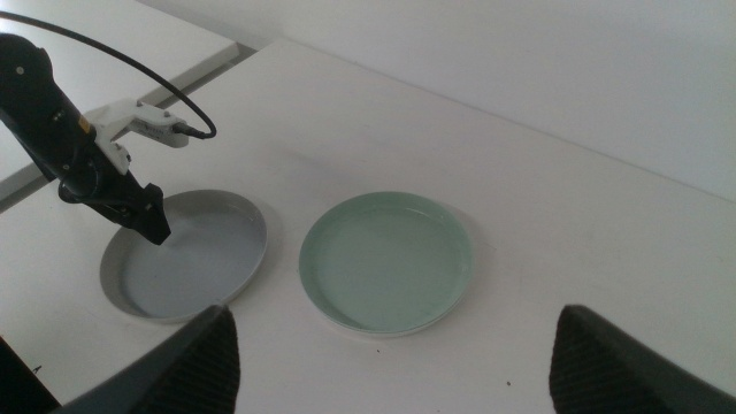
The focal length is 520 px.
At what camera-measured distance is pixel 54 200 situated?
0.676 metres

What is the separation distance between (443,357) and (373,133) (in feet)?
1.101

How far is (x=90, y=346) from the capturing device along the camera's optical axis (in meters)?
0.527

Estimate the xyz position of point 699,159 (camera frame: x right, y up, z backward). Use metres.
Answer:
(0.361, 0.051, -0.569)

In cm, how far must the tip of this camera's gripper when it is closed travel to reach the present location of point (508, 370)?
39.5

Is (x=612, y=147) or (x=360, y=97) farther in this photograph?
(x=360, y=97)

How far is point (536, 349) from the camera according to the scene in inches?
19.21

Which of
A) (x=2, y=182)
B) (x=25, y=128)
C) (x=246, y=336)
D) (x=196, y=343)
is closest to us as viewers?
(x=196, y=343)

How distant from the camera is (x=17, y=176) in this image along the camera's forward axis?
704 mm

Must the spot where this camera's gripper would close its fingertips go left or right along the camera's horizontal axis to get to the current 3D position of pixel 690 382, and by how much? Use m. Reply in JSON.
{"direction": "right", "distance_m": 0.044}

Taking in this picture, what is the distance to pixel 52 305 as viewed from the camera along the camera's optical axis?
565mm

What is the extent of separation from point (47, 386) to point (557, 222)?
21.64 inches

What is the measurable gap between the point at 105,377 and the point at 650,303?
533mm

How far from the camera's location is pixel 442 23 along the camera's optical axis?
2.252ft

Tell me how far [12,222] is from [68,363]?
9.73 inches

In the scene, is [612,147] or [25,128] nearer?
[25,128]

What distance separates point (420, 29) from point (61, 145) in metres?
0.467

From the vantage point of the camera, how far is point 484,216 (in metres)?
0.599

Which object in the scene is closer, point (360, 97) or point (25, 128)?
point (25, 128)

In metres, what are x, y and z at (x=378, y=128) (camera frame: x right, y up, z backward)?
(0.015, 0.108, -0.720)

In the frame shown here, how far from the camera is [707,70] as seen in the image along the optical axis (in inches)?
19.98

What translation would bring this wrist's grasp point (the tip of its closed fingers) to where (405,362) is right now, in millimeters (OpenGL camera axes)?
(28, -115, -370)

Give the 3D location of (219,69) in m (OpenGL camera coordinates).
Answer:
(-0.261, 0.239, -0.913)

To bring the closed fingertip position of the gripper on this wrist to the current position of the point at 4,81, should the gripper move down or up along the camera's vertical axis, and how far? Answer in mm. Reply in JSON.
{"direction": "up", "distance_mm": 130}

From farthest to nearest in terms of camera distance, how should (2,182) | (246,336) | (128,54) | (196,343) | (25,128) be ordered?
(128,54) → (2,182) → (246,336) → (25,128) → (196,343)

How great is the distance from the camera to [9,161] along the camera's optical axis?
2.345ft

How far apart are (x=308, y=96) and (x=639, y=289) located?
1.672 feet
